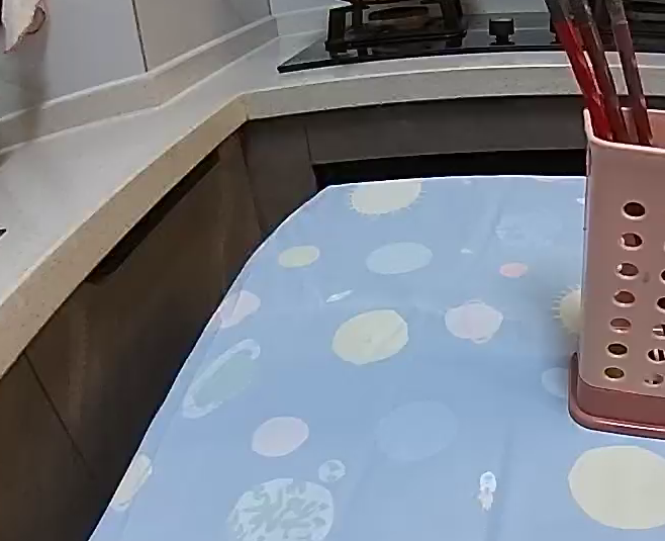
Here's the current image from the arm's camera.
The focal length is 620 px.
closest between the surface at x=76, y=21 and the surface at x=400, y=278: surface at x=400, y=278
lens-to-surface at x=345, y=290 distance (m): 0.43
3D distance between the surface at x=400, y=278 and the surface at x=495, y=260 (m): 0.07
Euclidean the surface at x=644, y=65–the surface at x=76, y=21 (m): 0.80
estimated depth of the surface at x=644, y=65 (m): 0.71
